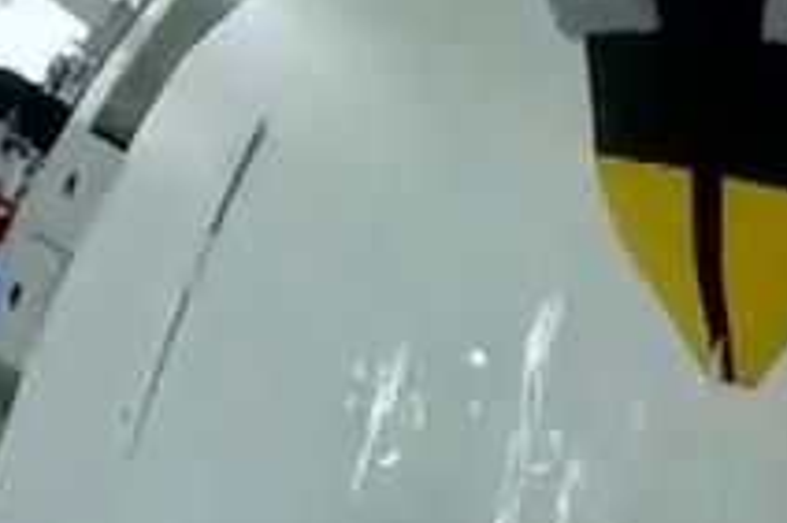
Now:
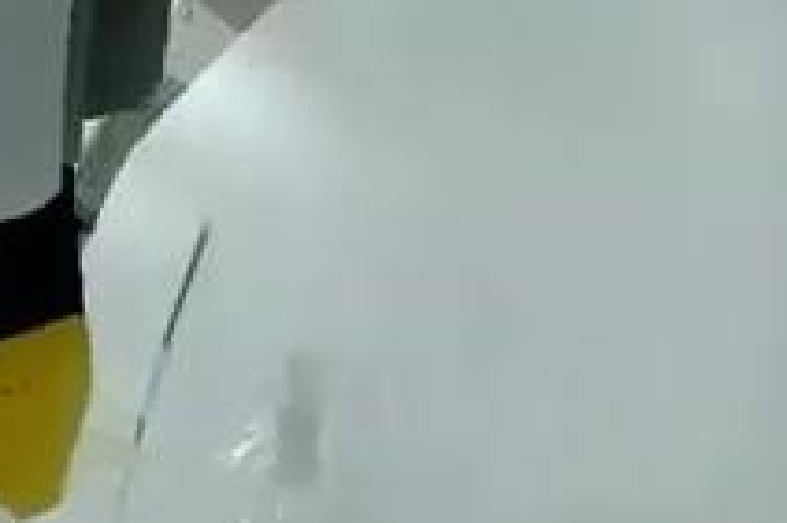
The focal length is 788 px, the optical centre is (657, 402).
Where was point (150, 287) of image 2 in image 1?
[186, 205]
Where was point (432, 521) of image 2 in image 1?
[452, 386]
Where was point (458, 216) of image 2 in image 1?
[499, 128]
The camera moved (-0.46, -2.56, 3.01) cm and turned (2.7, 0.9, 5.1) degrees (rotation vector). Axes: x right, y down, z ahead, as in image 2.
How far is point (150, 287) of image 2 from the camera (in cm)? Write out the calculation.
In image 1: (186, 205)
Lens distortion: too large to triangulate
Depth by eye ≈ 58.8 cm
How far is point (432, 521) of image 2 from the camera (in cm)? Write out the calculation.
In image 1: (452, 386)
Lens distortion: too large to triangulate
Depth by eye ≈ 25.7 cm
